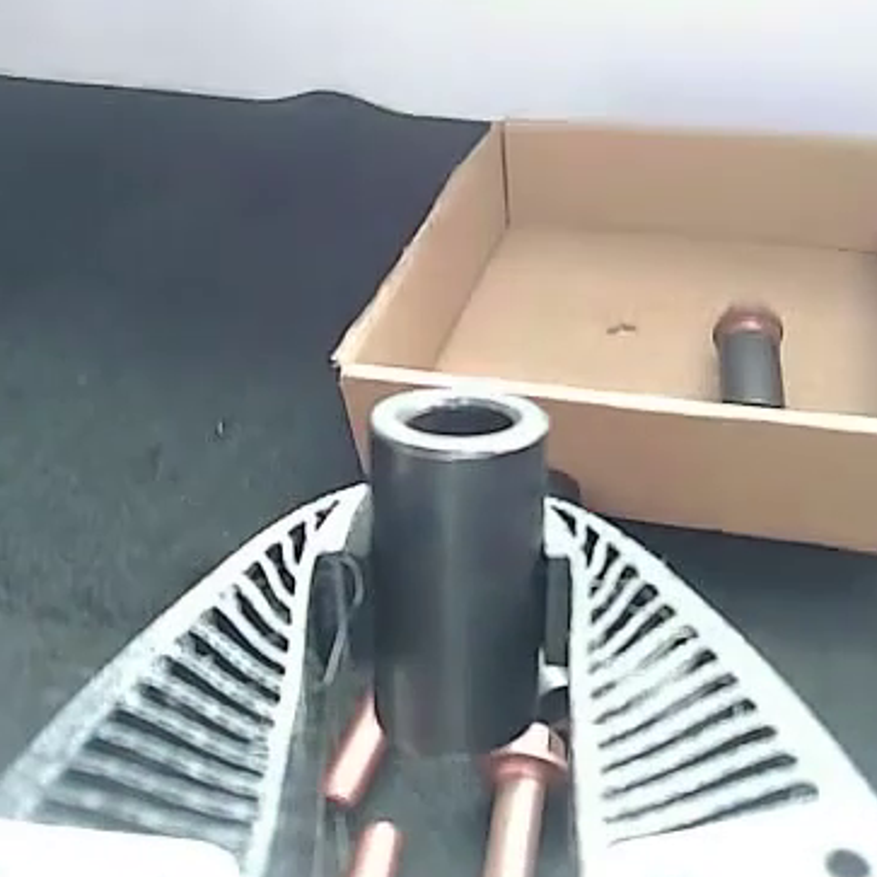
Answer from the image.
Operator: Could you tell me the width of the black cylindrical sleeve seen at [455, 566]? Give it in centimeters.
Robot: 1.8 centimeters
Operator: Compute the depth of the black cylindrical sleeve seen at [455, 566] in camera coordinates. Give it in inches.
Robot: 4.4 inches
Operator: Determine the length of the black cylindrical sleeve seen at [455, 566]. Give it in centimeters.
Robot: 3.9 centimeters
